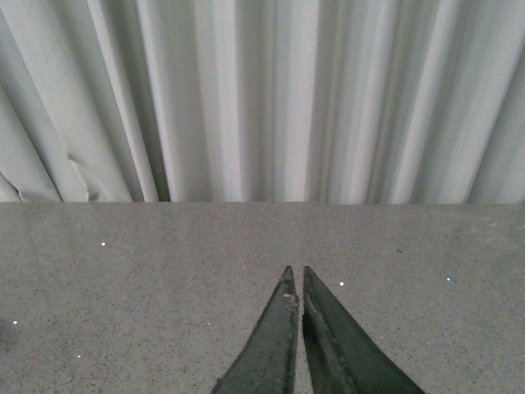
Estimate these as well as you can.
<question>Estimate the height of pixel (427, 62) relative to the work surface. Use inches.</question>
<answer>It's 10.9 in up.</answer>
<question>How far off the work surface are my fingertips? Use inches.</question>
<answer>The tips are 11.2 in up.</answer>
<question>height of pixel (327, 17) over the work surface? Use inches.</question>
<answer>Its height is 13.5 in.</answer>
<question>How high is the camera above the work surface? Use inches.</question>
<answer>The camera is at 14.0 in.</answer>
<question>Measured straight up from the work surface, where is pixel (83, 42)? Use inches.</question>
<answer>It's 12.2 in up.</answer>
